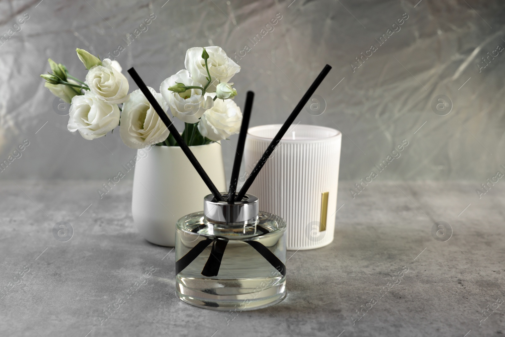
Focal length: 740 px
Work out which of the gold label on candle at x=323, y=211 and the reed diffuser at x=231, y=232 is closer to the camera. The reed diffuser
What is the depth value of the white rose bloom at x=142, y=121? 24.6 inches
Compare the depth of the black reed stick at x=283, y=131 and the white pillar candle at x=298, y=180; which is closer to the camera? The black reed stick
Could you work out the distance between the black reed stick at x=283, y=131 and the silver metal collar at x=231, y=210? 2.9 inches
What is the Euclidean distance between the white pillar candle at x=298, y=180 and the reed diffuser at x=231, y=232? 5.0 inches
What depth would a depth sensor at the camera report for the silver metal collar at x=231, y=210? 22.1 inches
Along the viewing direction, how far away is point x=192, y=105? 23.6 inches
